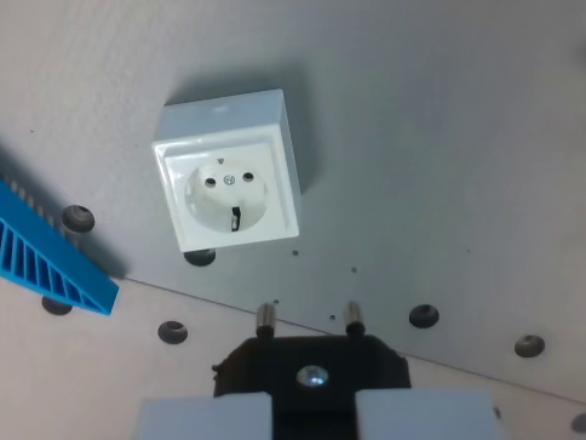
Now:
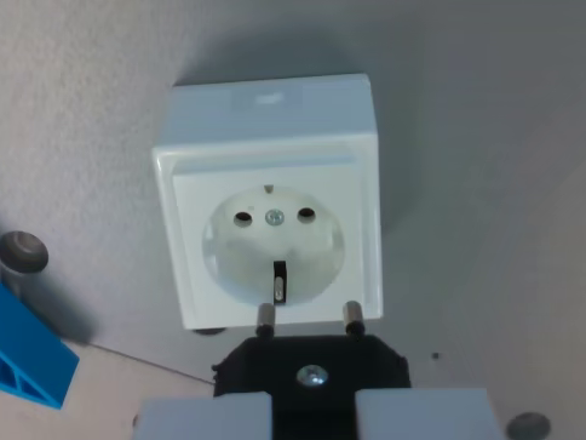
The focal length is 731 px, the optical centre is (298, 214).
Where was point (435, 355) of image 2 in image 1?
[353, 269]
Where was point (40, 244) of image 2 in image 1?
[89, 212]
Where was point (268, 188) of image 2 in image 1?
[220, 160]
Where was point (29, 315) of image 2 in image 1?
[85, 259]
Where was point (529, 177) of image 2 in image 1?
[392, 145]
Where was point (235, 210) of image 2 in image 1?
[205, 176]
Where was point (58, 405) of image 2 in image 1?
[108, 313]
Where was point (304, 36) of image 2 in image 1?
[240, 70]
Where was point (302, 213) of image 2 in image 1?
[245, 176]
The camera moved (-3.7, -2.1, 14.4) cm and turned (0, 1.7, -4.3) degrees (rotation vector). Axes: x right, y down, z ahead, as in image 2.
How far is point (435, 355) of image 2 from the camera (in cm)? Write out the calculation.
Same point in image 1: (353, 269)
Lens distortion: small
With the camera's turn undone = (353, 269) rotated by (0, -1.7, 4.3) degrees = (327, 272)
Shift in x = 327 - 435 = -108 px
Pixels from centre = 327 - 298 = 29 px
Depth = (focal length * move right - pixels from centre * move ahead) / shift = (731 * (-3.7) - 29 * 14.4) / (-108) = (-2704.7 - 417.6) / (-108) = -3122.3 / (-108) = 28.9 cm
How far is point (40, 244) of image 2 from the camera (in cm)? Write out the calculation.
Same point in image 1: (89, 212)
Lens distortion: small
With the camera's turn undone = (89, 212) rotated by (0, -1.7, 4.3) degrees = (66, 195)
Shift in y = 195 - 244 = -49 px
Pixels from centre = 195 - 214 = -19 px
Depth = (focal length * move down - pixels from centre * move ahead) / shift = (731 * (-2.1) - (-19) * 14.4) / (-49) = (-1535.1 - (-273.6)) / (-49) = -1261.5 / (-49) = 25.7 cm
